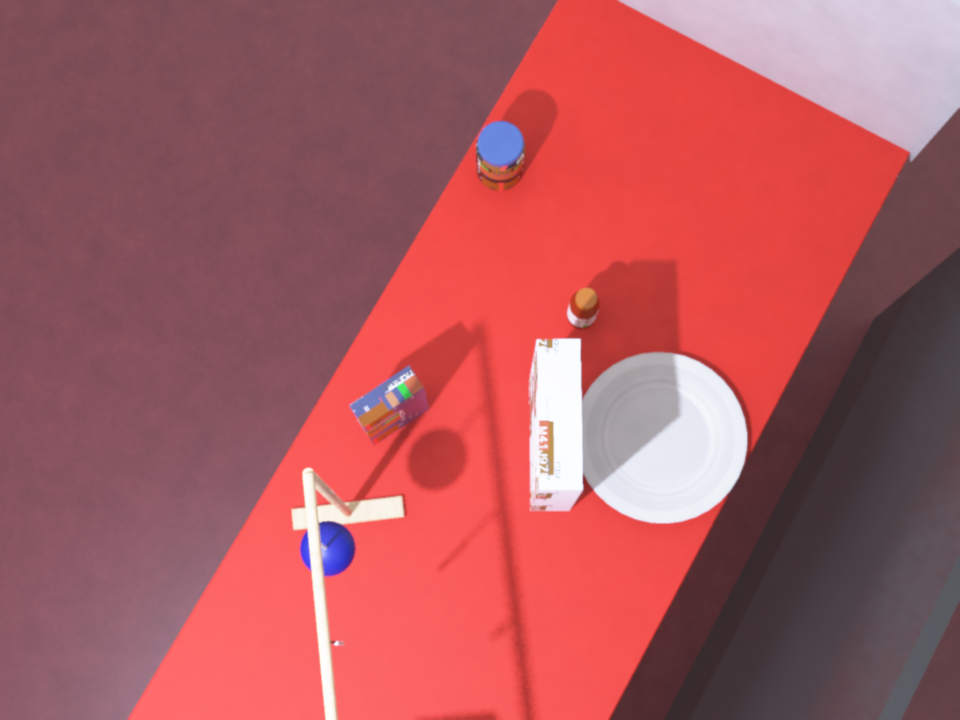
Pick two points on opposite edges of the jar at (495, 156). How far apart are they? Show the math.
True span ~ 6.9 cm
Endpoints: (476, 156), (524, 156)
Span in pixels = 524 - 476 = 48 px
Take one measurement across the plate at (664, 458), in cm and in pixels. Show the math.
True span ~ 24.7 cm
Endpoints: (664, 353), (664, 522)
Span in pixels = 522 - 353 = 169 px
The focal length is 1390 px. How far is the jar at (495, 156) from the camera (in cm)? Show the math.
Distance = focal length * true span / span in pixels = 1390 * 6.9 / 48 = 199.8 cm
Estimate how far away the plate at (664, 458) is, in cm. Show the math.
Distance = focal length * true span / span in pixels = 1390 * 24.7 / 169 = 203.2 cm
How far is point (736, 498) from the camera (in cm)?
281.4
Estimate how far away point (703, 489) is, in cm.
200.6
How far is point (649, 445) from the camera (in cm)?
202.6
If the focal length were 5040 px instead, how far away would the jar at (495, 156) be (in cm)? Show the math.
Distance = focal length * true span / span in pixels = 5040 * 6.9 / 48 = 724.5 cm
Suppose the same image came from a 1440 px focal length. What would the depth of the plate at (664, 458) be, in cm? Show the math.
Distance = focal length * true span / span in pixels = 1440 * 24.7 / 169 = 210.5 cm
